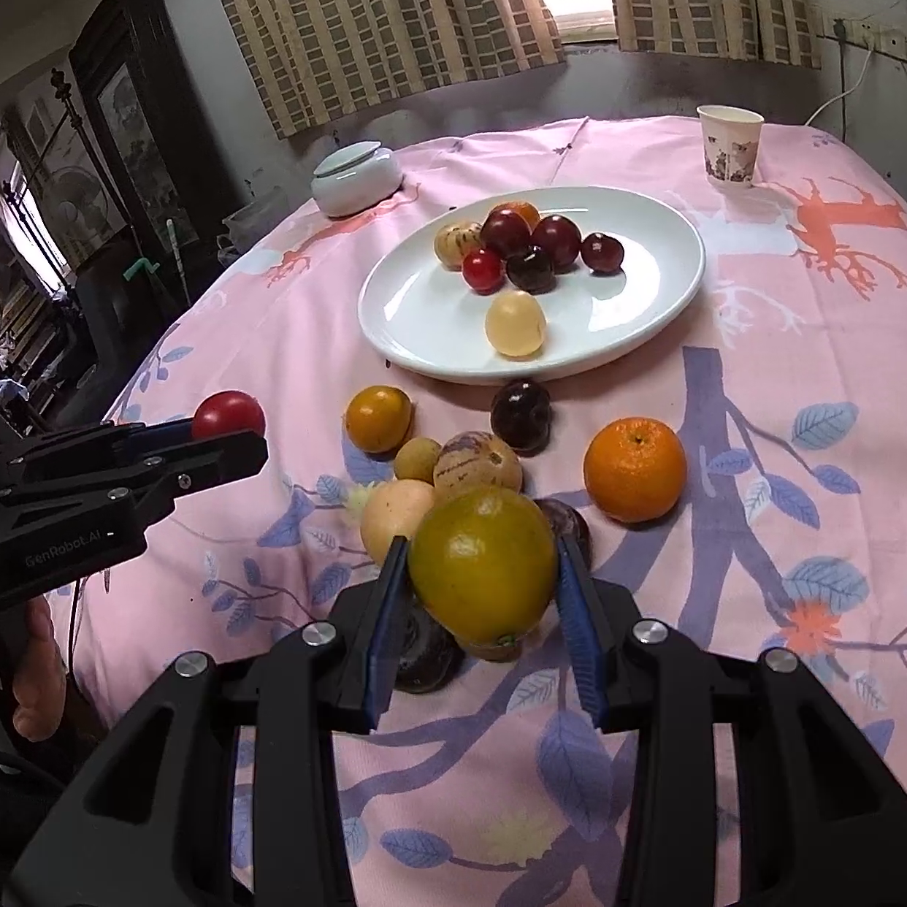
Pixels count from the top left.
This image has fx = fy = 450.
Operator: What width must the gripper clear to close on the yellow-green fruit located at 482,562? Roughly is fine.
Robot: 4 cm
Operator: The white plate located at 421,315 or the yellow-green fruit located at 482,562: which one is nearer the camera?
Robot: the yellow-green fruit
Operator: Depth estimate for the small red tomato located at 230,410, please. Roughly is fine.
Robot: 16 cm
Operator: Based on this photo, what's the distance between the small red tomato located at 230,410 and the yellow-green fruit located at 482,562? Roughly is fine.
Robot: 12 cm
